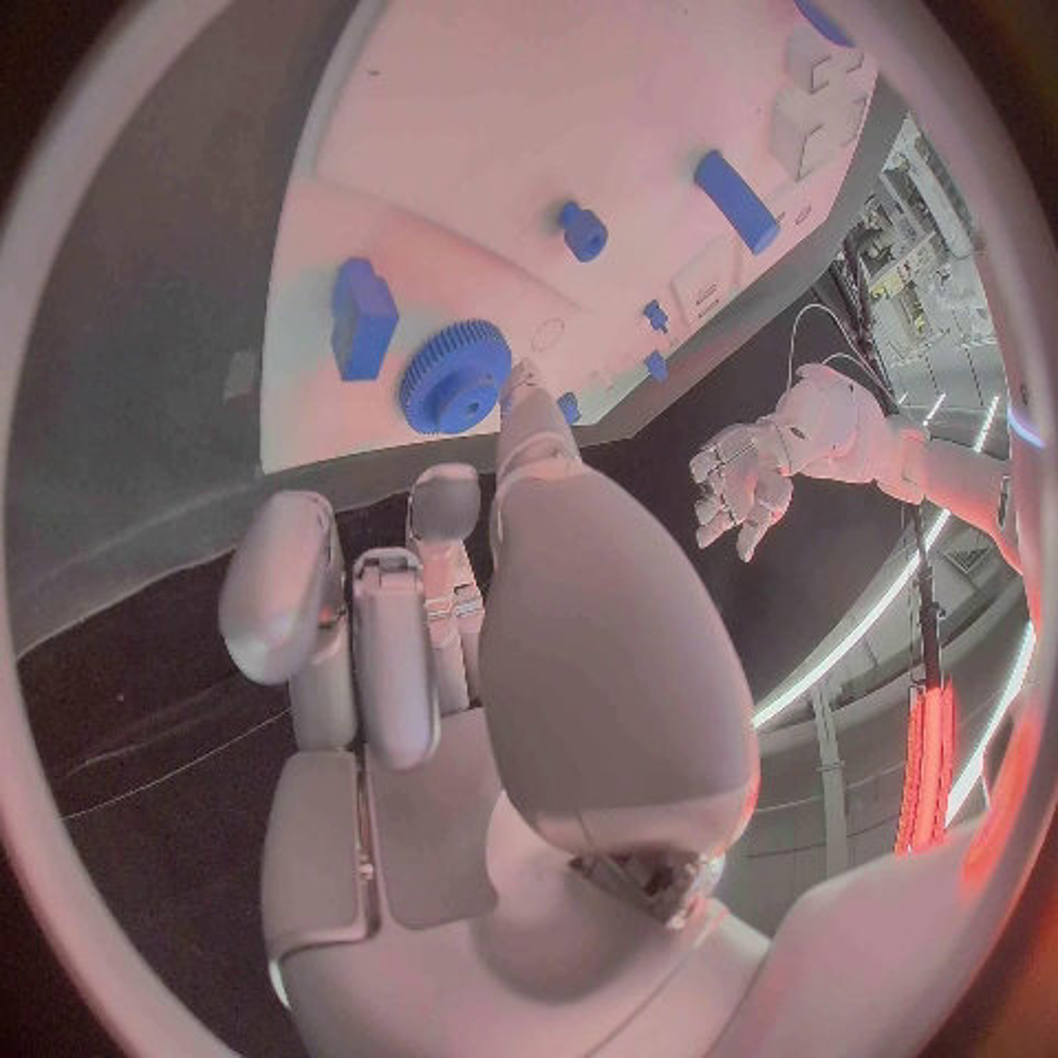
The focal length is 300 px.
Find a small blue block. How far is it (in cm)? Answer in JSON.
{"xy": [362, 316], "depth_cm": 6.1}
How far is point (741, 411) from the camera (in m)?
0.596
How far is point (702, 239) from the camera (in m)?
0.140
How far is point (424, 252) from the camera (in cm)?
8.0
